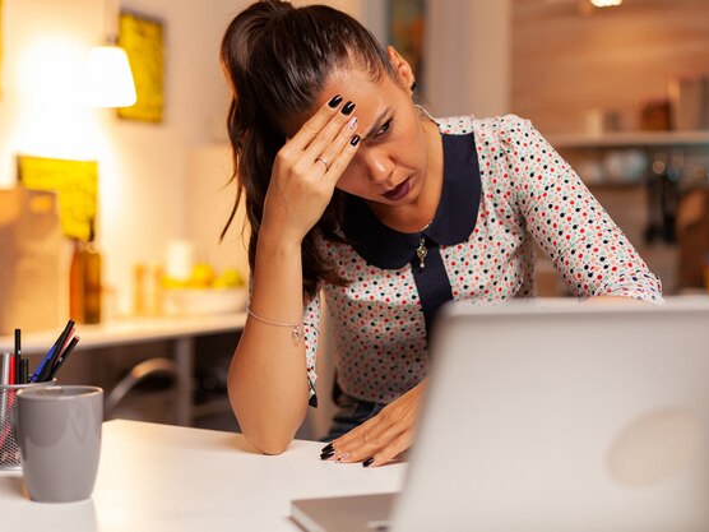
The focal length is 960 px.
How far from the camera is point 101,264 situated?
3.01 metres

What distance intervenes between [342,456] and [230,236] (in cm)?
274

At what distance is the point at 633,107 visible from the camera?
3.95m

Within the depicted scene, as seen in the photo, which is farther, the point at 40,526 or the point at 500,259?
the point at 500,259

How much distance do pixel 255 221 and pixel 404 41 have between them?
10.1 feet

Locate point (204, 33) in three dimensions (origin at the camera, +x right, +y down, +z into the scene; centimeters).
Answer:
(-59, -91, 377)

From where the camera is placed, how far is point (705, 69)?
3801 mm

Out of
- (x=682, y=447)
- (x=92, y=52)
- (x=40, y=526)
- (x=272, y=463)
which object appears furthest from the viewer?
(x=92, y=52)

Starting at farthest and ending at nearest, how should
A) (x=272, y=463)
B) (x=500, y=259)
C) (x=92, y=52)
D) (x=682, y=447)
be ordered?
(x=92, y=52), (x=500, y=259), (x=272, y=463), (x=682, y=447)

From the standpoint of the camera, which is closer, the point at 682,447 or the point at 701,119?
the point at 682,447

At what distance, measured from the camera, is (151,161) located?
140 inches

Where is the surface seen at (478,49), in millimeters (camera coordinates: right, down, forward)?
(567, -988, 4365)

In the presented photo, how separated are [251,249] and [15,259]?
51.6 inches

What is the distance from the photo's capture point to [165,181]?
3.62 m

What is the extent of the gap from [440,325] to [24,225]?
2.20m

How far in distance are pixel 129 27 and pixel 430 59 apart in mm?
1586

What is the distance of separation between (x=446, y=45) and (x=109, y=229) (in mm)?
1905

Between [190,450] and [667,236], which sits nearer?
[190,450]

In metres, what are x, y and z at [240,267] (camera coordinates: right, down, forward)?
(-0.43, 0.00, 3.57)

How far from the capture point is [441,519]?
1.87ft

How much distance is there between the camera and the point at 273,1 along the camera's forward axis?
136cm

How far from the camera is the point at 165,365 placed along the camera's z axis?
312cm

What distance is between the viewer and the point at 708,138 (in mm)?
3649
